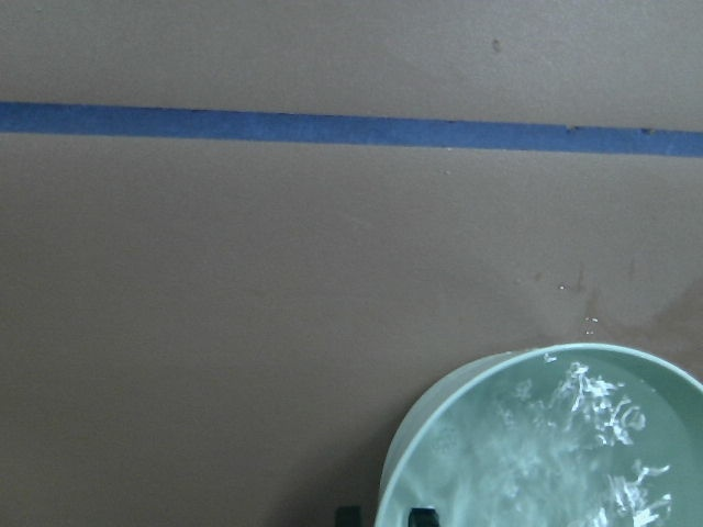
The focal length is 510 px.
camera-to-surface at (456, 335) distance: 0.18 m
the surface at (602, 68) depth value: 0.19 m
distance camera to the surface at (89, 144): 0.17 m
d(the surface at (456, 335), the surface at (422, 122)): 0.08 m
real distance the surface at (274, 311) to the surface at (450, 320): 0.06 m
